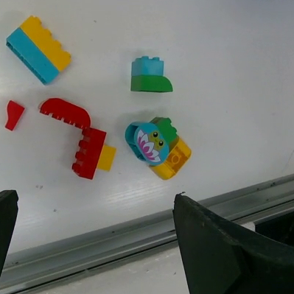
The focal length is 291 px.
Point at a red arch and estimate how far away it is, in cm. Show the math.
Position in the image: (65, 111)
Edge pixels: (42, 102), (90, 121)
Apparent size = sqrt((90 - 42)^2 + (121 - 102)^2) = 52 px
True size: about 6.0 cm
Distance = focal length * true size / apparent size = 291 * 6.0 / 52 = 33.6 cm
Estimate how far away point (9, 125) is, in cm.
34.2
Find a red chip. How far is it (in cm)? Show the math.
Position in the image: (14, 113)
Edge pixels: (7, 128), (17, 103)
Apparent size = sqrt((17 - 7)^2 + (128 - 103)^2) = 27 px
True size: about 3.2 cm
Distance = focal length * true size / apparent size = 291 * 3.2 / 27 = 34.5 cm
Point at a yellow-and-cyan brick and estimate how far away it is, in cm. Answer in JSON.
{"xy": [38, 49], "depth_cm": 32.0}
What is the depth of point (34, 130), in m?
0.366
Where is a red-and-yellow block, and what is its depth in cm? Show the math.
Position in the image: (91, 151)
Edge pixels: (88, 177), (102, 131)
Apparent size = sqrt((102 - 88)^2 + (177 - 131)^2) = 48 px
True size: about 6.1 cm
Distance = focal length * true size / apparent size = 291 * 6.1 / 48 = 37.0 cm
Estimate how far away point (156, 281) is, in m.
0.470
